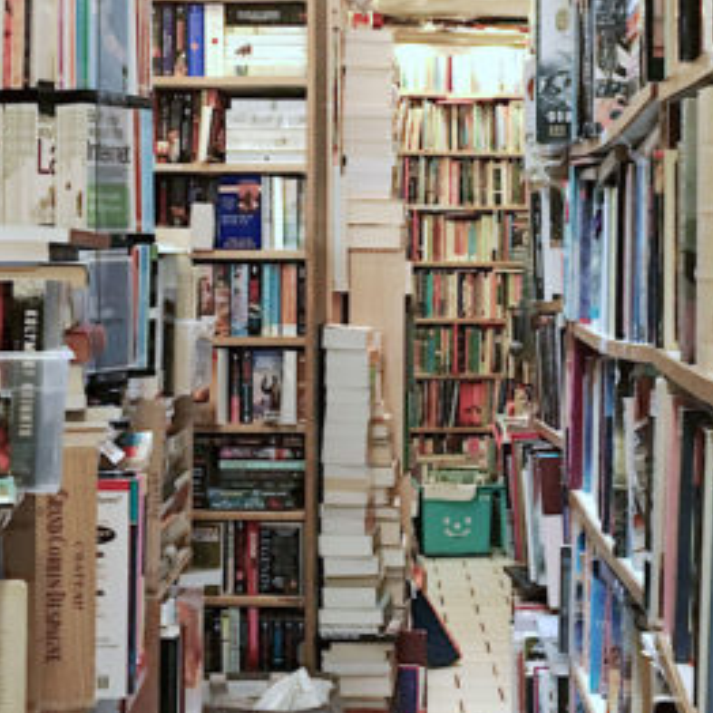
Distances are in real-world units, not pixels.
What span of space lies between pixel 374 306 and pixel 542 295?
5.03 feet

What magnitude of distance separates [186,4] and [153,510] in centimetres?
280

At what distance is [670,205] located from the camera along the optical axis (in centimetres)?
202

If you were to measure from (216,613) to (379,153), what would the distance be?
168 centimetres

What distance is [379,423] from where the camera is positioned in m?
5.32

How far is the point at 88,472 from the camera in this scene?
218 cm

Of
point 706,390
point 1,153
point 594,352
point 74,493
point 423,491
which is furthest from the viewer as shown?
point 423,491

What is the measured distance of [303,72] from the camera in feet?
18.0

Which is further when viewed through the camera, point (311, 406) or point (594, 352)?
point (311, 406)

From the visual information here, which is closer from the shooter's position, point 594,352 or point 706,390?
point 706,390

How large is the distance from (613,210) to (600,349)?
23 centimetres

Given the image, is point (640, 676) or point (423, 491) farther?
point (423, 491)

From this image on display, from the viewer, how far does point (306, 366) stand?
5.49 meters

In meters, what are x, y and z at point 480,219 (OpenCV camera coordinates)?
(0.71, -0.79, 9.90)

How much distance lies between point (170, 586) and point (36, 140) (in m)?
1.12

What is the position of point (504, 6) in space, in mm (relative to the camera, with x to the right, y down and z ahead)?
(805, -1892, 9380)

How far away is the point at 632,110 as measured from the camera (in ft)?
7.75

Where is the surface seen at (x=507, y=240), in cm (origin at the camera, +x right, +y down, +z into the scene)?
(87, -66, 990)

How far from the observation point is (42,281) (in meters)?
2.11

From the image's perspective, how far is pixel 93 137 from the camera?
271 centimetres

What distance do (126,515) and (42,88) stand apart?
67cm

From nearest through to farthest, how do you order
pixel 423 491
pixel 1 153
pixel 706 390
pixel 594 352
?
1. pixel 706 390
2. pixel 1 153
3. pixel 594 352
4. pixel 423 491

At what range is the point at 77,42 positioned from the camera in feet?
8.90
